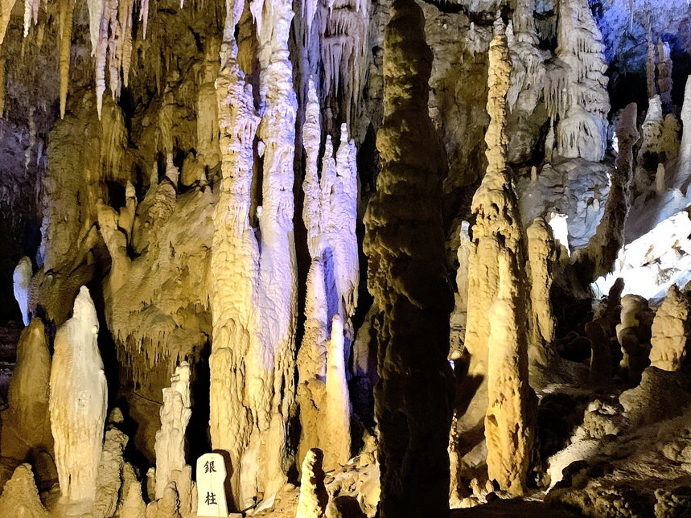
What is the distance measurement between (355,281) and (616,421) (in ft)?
17.8

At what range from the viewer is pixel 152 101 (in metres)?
12.9

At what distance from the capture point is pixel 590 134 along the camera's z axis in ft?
48.3

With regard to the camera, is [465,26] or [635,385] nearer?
[635,385]

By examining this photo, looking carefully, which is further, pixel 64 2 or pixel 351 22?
pixel 351 22

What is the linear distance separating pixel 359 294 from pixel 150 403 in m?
4.21

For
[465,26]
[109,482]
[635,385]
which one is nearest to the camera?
[635,385]

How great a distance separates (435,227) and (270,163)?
6.34 meters

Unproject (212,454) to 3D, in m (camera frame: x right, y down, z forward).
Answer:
(-1.66, 2.42, 8.83)

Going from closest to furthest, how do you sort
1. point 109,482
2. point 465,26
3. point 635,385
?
point 635,385 → point 109,482 → point 465,26

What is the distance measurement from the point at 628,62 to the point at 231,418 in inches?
519

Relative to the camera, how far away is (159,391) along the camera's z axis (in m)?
11.4

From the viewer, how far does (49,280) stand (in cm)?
1261

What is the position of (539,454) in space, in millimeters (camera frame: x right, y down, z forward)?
(1685, 1697, 6281)

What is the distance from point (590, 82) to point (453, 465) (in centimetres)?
1092

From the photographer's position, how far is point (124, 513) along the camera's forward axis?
28.3ft

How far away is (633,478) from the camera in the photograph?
17.6 feet

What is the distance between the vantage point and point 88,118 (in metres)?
13.1

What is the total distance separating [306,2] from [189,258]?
14.5 feet

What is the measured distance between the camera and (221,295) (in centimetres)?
931

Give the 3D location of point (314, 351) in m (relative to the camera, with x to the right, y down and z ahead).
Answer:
(-0.41, 1.22, 9.40)

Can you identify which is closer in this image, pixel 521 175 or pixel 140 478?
pixel 140 478

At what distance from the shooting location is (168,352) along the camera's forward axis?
37.6 feet
